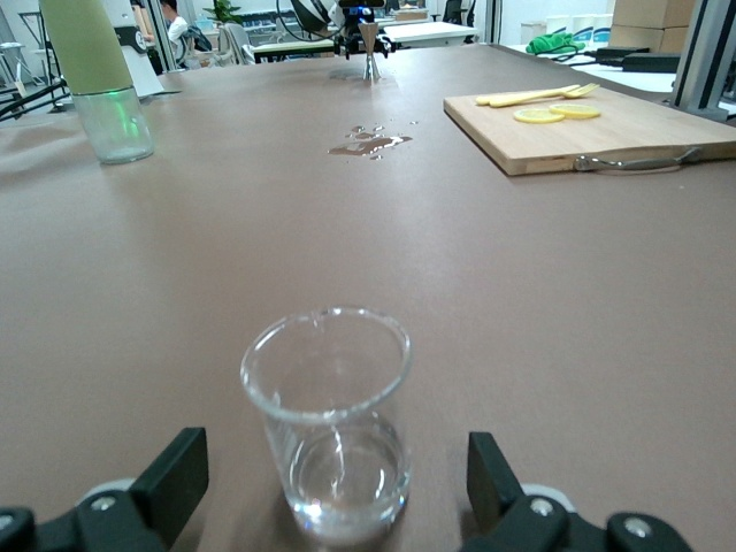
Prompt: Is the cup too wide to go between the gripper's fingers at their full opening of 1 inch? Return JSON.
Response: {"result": true}

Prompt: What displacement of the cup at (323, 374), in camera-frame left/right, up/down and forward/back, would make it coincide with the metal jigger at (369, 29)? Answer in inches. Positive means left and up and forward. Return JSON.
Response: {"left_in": -0.7, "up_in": 23.5, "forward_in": 31.5}

